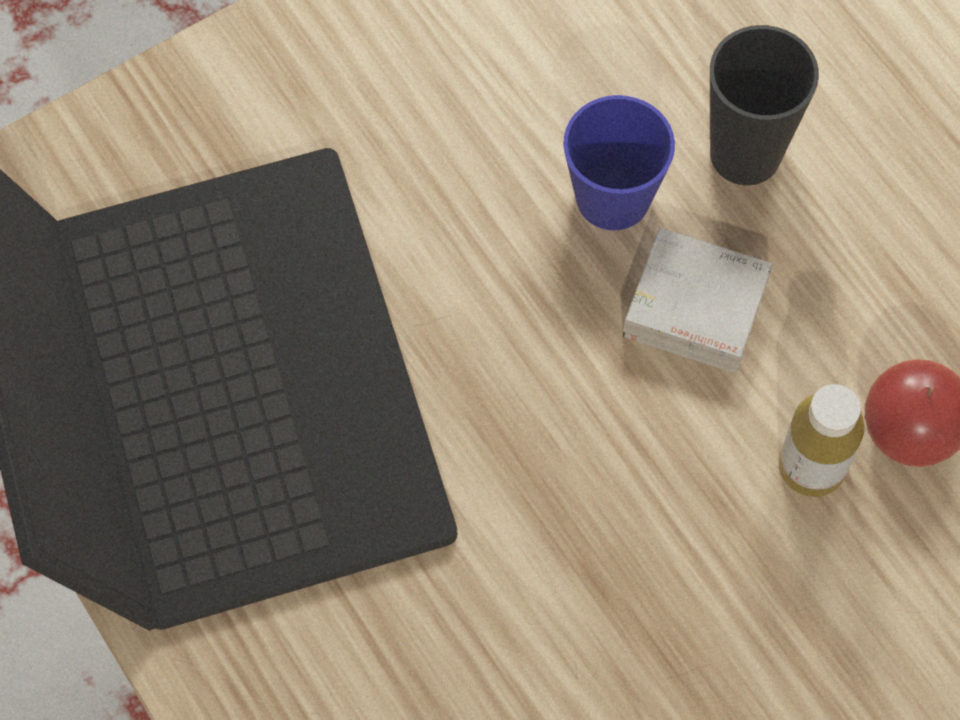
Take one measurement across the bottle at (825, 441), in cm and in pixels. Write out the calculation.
Actual size: about 4.4 cm
Edges: (789, 427), (855, 453)
Size in pixels = sqrt((855 - 789)^2 + (453 - 427)^2) = 71 px
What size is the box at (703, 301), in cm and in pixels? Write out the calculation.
Actual size: about 8.0 cm
Edges: (640, 280), (754, 318)
Size in pixels = sqrt((754 - 640)^2 + (318 - 280)^2) = 120 px
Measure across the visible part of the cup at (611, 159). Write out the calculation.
Actual size: about 9.0 cm
Edges: (583, 216), (641, 100)
Size in pixels = sqrt((641 - 583)^2 + (216 - 100)^2) = 130 px
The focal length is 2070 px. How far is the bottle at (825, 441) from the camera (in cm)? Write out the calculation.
Depth = focal length * actual size / size in pixels = 2070 * 4.4 / 71 = 128.3 cm
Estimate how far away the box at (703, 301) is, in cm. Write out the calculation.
Depth = focal length * actual size / size in pixels = 2070 * 8.0 / 120 = 138.0 cm
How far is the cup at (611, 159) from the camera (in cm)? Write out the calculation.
Depth = focal length * actual size / size in pixels = 2070 * 9.0 / 130 = 143.3 cm
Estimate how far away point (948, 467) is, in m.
1.368
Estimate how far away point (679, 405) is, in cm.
138.7
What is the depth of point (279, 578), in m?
1.329
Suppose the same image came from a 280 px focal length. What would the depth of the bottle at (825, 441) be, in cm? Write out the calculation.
Depth = focal length * actual size / size in pixels = 280 * 4.4 / 71 = 17.4 cm
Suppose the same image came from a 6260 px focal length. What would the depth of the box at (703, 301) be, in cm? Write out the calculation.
Depth = focal length * actual size / size in pixels = 6260 * 8.0 / 120 = 417.3 cm
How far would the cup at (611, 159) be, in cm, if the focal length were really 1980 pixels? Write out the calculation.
Depth = focal length * actual size / size in pixels = 1980 * 9.0 / 130 = 137.1 cm
